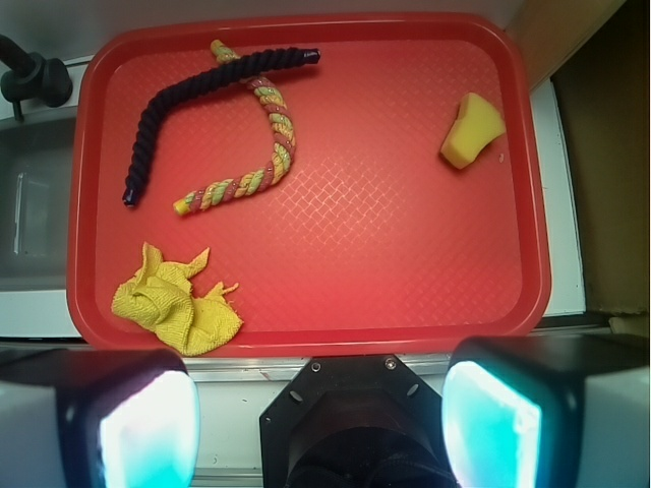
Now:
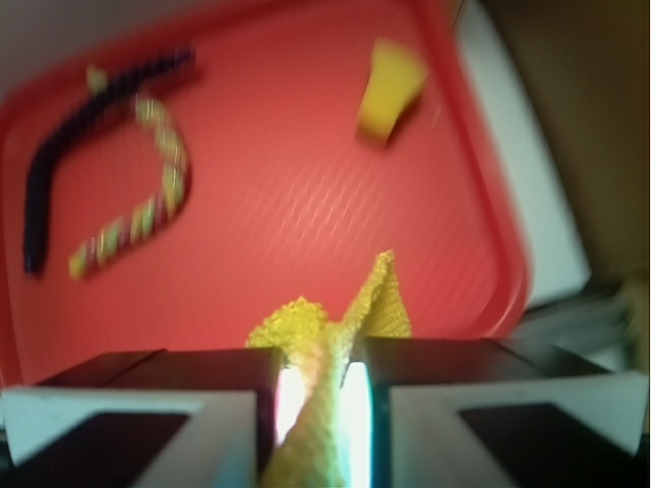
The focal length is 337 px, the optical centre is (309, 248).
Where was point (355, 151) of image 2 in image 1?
[433, 171]
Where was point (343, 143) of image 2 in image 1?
[424, 162]
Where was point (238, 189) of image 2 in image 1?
[332, 178]
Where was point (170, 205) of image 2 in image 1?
[274, 177]
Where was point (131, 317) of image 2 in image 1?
[217, 263]
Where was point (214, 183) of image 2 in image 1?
[312, 168]
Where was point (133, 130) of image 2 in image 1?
[248, 105]
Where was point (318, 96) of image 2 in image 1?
[412, 118]
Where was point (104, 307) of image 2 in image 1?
[193, 249]
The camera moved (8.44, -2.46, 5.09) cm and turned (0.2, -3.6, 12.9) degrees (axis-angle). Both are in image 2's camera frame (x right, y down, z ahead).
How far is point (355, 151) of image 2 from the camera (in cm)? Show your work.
Same point in image 1: (433, 171)
Lens distortion: small
Corrected for the turn = (433, 171) rotated by (-0.2, 3.6, -12.9) degrees = (436, 142)
Disparity in x = 436 - 355 = 81 px
Pixels from centre = 436 - 309 = 127 px
Depth = (focal length * move right - pixels from centre * move ahead) / disparity = (337 * 8.44 - 127 * 5.09) / 81 = (2844.28 - 646.43) / 81 = 2197.85 / 81 = 27.1 cm
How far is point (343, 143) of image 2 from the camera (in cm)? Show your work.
Same point in image 1: (424, 162)
Lens distortion: small
Corrected for the turn = (424, 162) rotated by (-0.2, 3.6, -12.9) degrees = (425, 135)
Disparity in x = 425 - 343 = 82 px
Pixels from centre = 425 - 309 = 116 px
Depth = (focal length * move right - pixels from centre * move ahead) / disparity = (337 * 8.44 - 116 * 5.09) / 82 = (2844.28 - 590.44) / 82 = 2253.84 / 82 = 27.5 cm
